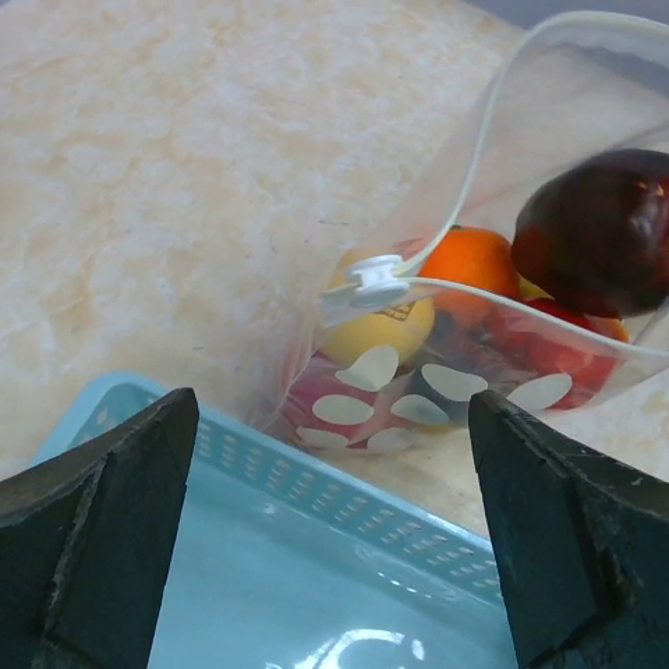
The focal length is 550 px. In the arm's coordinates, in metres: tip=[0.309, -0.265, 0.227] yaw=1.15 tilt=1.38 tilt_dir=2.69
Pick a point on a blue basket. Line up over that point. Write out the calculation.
Blue basket: pixel (305, 567)
Going straight down, the gripper lands at: (300, 532)
Error right in the image: about 0.004 m
Error up in the image: about -0.020 m
Image right, in the arm's axes = (cos(yaw), sin(yaw)) = (cos(1.15), sin(1.15)) = (0.408, 0.913)
Image up, in the arm's axes = (-sin(yaw), cos(yaw)) = (-0.913, 0.408)
Move = error right * image right + error up * image up = 0.004 * (0.408, 0.913) + (-0.020) * (-0.913, 0.408) = (0.020, -0.005) m
New position = tip + move = (0.309, -0.265) + (0.020, -0.005) = (0.329, -0.270) m
Length of the move = sqrt(0.020^2 + (-0.005)^2) = 0.021 m
Lined up before moving (within 0.02 m)? 0.021 >= 0.02, so no
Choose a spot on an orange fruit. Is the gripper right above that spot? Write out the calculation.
Orange fruit: pixel (470, 257)
Going straight down, the gripper lands at: (300, 532)
Error right in the image: about 0.074 m
Error up in the image: about 0.107 m
Image right, in the arm's axes = (cos(yaw), sin(yaw)) = (cos(1.15), sin(1.15)) = (0.408, 0.913)
Image up, in the arm's axes = (-sin(yaw), cos(yaw)) = (-0.913, 0.408)
Move = error right * image right + error up * image up = 0.074 * (0.408, 0.913) + 0.107 * (-0.913, 0.408) = (-0.067, 0.111) m
New position = tip + move = (0.309, -0.265) + (-0.067, 0.111) = (0.242, -0.154) m
Length of the move = sqrt((-0.067)^2 + 0.111^2) = 0.130 m
Lined up (within 0.02 m)? 0.130 >= 0.02, so no
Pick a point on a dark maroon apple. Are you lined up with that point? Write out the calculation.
Dark maroon apple: pixel (609, 233)
Going straight down, the gripper lands at: (300, 532)
Error right in the image: about 0.118 m
Error up in the image: about 0.090 m
Image right, in the arm's axes = (cos(yaw), sin(yaw)) = (cos(1.15), sin(1.15)) = (0.408, 0.913)
Image up, in the arm's axes = (-sin(yaw), cos(yaw)) = (-0.913, 0.408)
Move = error right * image right + error up * image up = 0.118 * (0.408, 0.913) + 0.090 * (-0.913, 0.408) = (-0.034, 0.144) m
New position = tip + move = (0.309, -0.265) + (-0.034, 0.144) = (0.275, -0.121) m
Length of the move = sqrt((-0.034)^2 + 0.144^2) = 0.148 m
Lined up (within 0.02 m)? 0.148 >= 0.02, so no
